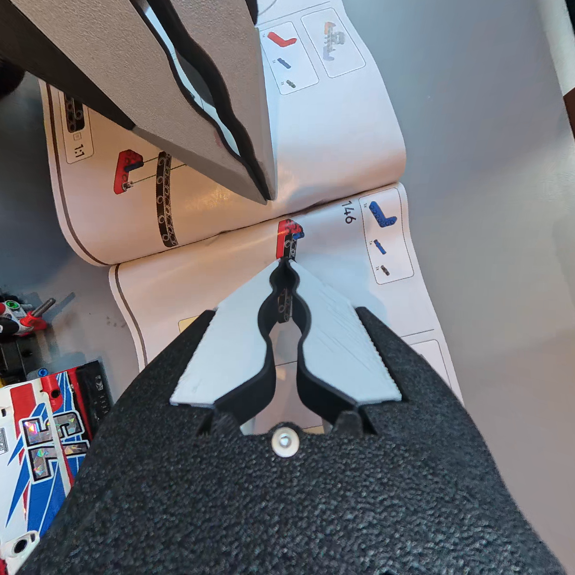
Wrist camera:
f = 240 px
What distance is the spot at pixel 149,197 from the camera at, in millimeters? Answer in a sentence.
In this image, the depth of the spot at pixel 149,197 is roughly 139 millimetres.
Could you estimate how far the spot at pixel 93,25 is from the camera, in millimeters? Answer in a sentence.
The estimated depth of the spot at pixel 93,25 from the camera is 69 millimetres.
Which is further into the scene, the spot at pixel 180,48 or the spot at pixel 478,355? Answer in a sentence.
Of the pair the spot at pixel 180,48 and the spot at pixel 478,355, the one farther out is the spot at pixel 478,355.
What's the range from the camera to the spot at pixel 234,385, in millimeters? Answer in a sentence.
The z-distance from the camera to the spot at pixel 234,385 is 67 millimetres.
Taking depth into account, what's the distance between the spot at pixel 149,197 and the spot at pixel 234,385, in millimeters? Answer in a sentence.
The real-world distance between the spot at pixel 149,197 and the spot at pixel 234,385 is approximately 125 millimetres.
